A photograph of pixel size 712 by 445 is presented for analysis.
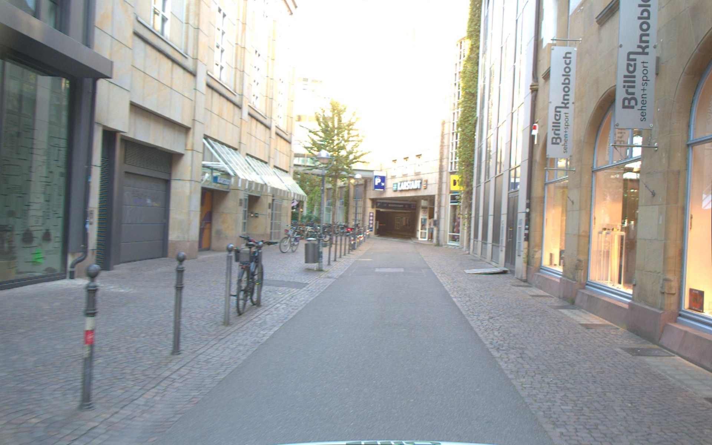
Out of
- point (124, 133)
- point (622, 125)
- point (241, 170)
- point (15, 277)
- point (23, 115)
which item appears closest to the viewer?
point (622, 125)

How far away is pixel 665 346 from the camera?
7637mm

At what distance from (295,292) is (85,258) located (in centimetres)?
424

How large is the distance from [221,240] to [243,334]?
16.4m

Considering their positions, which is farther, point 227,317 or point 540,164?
point 540,164

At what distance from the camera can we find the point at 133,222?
1625cm

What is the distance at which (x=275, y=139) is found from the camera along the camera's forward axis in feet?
99.4

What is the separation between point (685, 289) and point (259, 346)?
5.43 meters

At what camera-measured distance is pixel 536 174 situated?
15.8 m

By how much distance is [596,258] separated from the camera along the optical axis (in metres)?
11.6

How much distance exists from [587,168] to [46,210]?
10.6 meters

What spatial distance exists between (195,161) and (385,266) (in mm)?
7159

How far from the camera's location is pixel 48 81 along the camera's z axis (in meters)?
11.4

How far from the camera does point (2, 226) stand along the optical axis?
11938 mm

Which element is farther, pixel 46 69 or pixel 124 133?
pixel 124 133

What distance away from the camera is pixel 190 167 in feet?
60.9

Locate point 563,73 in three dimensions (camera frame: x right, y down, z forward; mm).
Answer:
(4095, -2798, 12130)

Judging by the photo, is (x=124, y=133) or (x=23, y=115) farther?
(x=124, y=133)

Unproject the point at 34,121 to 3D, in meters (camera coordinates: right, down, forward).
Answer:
(-6.45, -1.84, 11.81)

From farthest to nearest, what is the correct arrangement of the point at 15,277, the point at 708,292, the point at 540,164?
1. the point at 540,164
2. the point at 15,277
3. the point at 708,292

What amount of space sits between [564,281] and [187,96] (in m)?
11.9

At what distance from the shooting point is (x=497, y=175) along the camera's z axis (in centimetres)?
2206

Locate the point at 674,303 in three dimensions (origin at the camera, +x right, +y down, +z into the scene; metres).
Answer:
(4.01, 1.03, 7.68)
